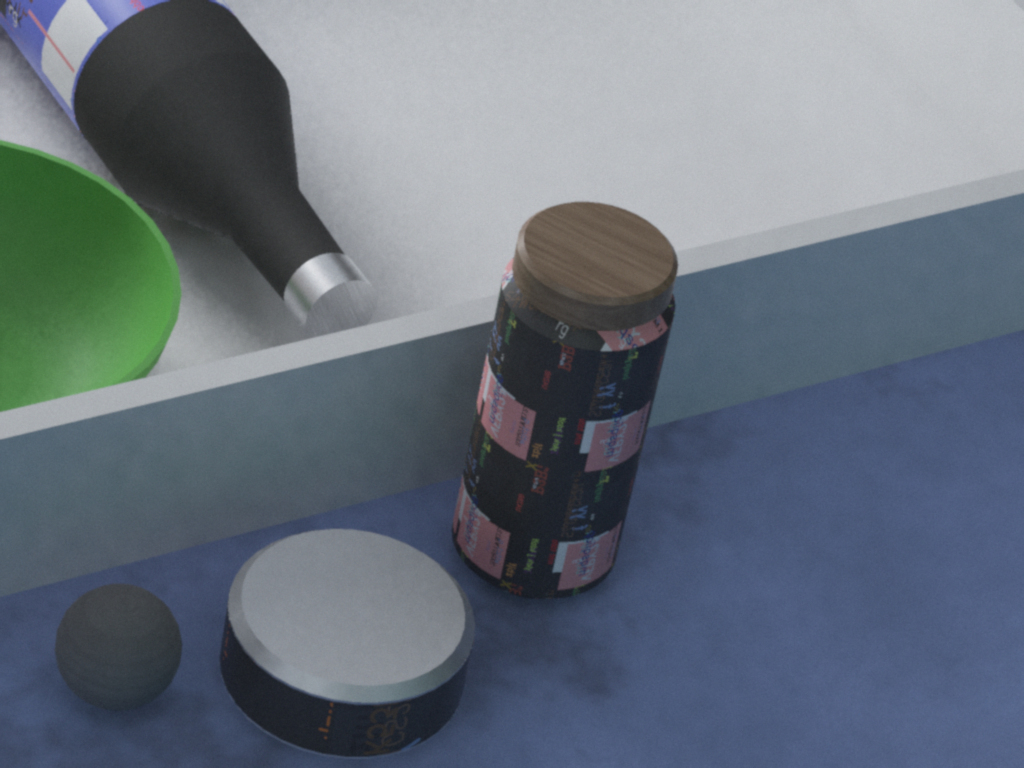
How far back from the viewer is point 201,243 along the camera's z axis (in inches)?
61.34

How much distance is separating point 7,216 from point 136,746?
0.836 feet

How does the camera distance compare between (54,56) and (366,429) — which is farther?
(54,56)

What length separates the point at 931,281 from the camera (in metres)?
1.553

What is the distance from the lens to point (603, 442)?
1386 mm

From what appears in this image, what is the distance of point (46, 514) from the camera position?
138.0 centimetres

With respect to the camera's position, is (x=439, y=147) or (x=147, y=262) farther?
(x=439, y=147)

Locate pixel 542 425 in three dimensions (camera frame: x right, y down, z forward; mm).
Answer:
(10, 14, 1380)

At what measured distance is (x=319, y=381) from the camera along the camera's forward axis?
1408mm

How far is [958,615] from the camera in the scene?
146.7 cm

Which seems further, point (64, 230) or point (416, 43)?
point (416, 43)

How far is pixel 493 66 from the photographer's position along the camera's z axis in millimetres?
1680

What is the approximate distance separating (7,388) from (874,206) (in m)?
0.334

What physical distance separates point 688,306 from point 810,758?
18.6cm

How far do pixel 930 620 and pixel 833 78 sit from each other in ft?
1.086

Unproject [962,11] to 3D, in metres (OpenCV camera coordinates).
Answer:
(0.189, -0.156, 1.680)

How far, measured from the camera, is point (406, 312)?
154.6cm
